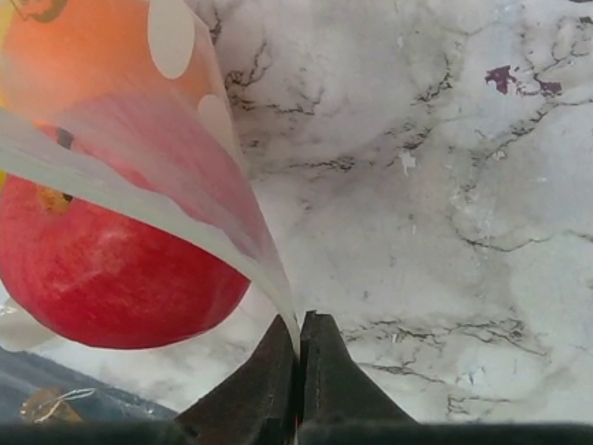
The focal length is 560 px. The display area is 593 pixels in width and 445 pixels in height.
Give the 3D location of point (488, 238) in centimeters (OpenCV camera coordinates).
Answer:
(7.4, 0.6, 21.0)

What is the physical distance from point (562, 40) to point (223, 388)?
0.16m

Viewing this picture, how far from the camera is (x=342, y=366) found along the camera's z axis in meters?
0.10

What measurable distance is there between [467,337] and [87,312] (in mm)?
150

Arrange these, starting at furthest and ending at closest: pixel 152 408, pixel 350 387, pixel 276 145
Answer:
pixel 152 408 → pixel 276 145 → pixel 350 387

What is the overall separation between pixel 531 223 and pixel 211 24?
156mm

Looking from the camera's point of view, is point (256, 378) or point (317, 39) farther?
point (317, 39)

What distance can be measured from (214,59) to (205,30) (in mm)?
12

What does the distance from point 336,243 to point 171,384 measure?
0.16 m

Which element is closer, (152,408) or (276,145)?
(276,145)

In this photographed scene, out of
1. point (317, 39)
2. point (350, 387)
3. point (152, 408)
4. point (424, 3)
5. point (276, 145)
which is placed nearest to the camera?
point (350, 387)

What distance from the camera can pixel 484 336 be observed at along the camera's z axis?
0.22 metres

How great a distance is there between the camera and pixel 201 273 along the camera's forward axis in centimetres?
15.4

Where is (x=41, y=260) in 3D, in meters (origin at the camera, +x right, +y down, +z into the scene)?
(-0.066, 0.010, 0.148)

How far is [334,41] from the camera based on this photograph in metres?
0.22

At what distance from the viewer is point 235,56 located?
0.24m

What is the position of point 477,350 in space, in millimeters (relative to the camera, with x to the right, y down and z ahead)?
(76, 54, 226)

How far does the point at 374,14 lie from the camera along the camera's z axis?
208 mm

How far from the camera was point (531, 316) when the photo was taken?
210mm

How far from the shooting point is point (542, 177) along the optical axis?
0.19m

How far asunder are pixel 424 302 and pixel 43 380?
314 mm

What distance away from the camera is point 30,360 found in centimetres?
41.5

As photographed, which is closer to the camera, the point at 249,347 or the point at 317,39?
the point at 317,39
